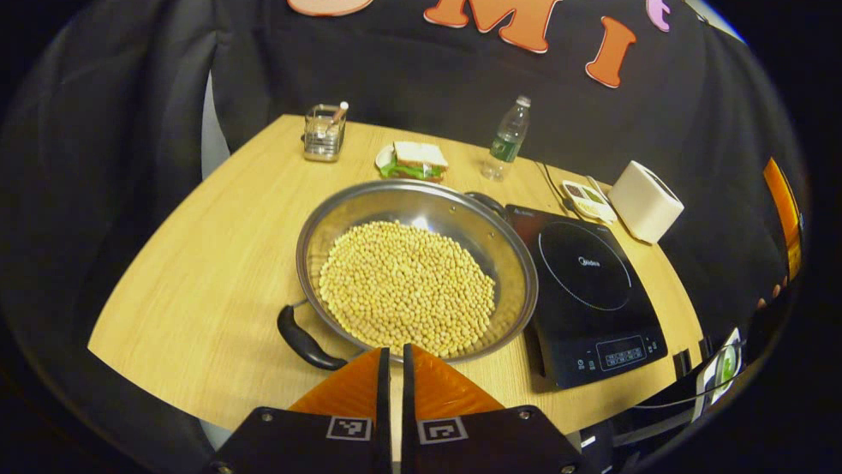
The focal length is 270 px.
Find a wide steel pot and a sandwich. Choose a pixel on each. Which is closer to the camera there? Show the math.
Wide steel pot: at (415, 202), depth ≈ 35.9 cm
Sandwich: at (418, 161), depth ≈ 45.8 cm
Comparison: 35.9 < 45.8
Closer: wide steel pot
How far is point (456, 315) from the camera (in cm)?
25.4
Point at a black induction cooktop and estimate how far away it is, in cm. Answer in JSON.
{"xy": [594, 320], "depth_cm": 23.4}
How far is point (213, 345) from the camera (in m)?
0.191
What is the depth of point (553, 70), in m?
0.499
